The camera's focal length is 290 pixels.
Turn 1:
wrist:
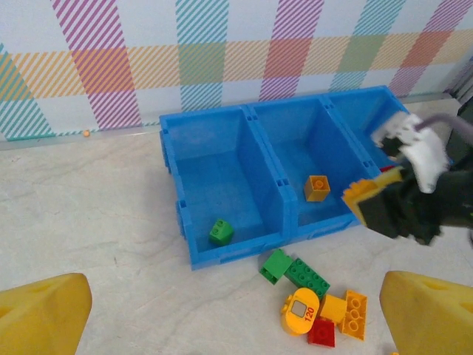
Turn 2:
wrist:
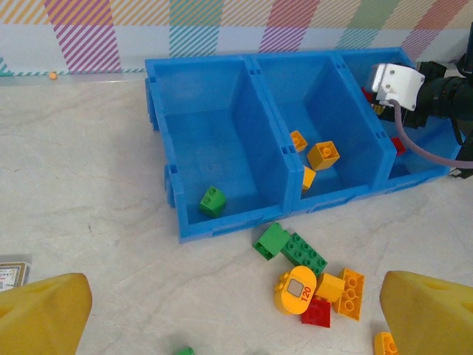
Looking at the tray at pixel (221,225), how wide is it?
roughly 15.0 cm
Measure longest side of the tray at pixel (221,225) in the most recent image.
roughly 24.3 cm
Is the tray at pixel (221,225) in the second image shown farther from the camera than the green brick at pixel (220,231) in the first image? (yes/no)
no
